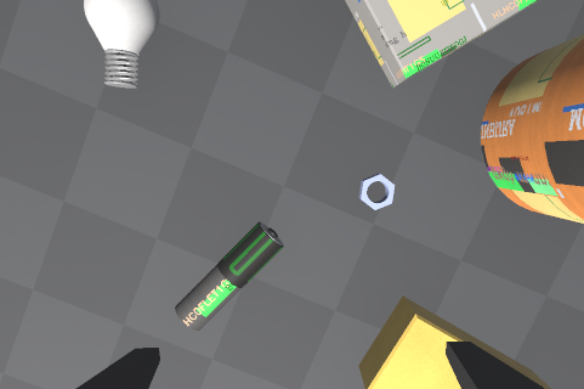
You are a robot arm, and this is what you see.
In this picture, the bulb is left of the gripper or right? Left
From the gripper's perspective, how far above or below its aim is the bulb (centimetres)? Up 7.9 cm
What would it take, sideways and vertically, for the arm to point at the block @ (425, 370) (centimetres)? Right 4.8 cm / down 4.3 cm
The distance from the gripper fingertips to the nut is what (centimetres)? 9.0 cm
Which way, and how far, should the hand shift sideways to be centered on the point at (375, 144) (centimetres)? Right 3.1 cm
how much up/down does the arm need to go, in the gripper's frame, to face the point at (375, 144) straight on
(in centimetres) Up 3.8 cm
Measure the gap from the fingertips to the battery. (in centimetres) 7.4 cm
